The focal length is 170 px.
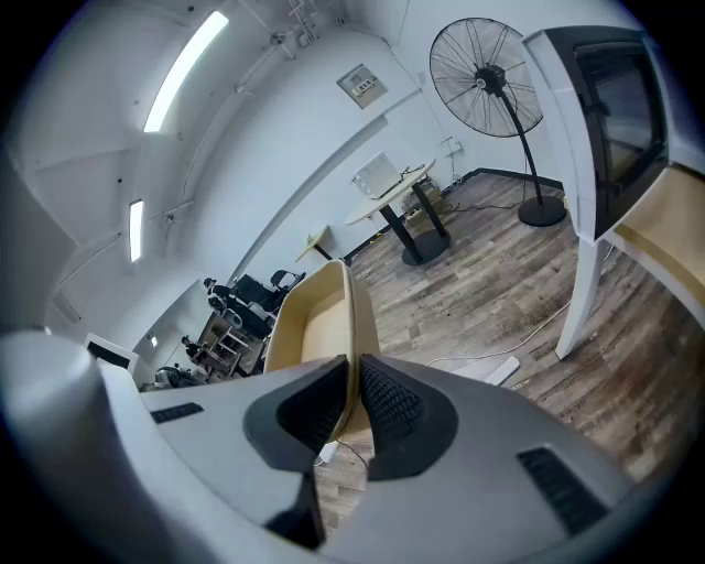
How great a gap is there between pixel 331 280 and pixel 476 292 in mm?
1206

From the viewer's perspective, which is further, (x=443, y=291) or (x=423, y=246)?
(x=423, y=246)

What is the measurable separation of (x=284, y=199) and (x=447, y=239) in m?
2.52

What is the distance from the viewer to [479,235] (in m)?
1.31

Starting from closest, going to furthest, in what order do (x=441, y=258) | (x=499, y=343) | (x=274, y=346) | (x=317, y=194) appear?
(x=274, y=346) → (x=499, y=343) → (x=441, y=258) → (x=317, y=194)

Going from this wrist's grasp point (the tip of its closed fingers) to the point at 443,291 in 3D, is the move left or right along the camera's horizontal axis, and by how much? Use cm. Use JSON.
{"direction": "right", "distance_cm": 72.7}

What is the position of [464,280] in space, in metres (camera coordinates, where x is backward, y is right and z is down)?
(-1.155, 0.861, 0.017)

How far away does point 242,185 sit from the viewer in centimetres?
239.9

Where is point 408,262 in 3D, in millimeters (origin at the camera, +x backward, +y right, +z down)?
(-1819, 617, -173)

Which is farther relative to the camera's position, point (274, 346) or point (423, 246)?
point (423, 246)

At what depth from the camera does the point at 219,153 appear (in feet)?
6.77

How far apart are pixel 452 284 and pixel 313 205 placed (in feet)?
7.89

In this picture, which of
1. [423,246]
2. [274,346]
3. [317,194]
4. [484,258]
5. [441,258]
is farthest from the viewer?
[317,194]

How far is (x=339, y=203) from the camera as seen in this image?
8.570 feet

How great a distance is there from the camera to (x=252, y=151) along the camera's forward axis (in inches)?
82.57

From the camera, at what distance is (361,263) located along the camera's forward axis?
8.937ft

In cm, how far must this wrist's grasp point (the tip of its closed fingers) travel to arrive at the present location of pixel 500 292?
123.1

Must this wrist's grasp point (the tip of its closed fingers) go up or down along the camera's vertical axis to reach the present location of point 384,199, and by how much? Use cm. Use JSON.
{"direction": "up", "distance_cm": 64.3}

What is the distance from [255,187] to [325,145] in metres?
1.39

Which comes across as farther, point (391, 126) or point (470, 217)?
point (391, 126)

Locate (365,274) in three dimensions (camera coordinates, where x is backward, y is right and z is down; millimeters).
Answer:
(-2385, 171, -47)

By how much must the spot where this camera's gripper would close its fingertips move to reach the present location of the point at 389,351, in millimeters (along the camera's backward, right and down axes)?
(-1106, 286, 519)

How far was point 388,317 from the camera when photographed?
148.2cm

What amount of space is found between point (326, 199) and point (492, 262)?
245.0 centimetres

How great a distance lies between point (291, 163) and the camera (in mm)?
2231

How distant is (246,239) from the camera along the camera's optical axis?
2956mm

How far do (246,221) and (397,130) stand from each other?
9.812ft
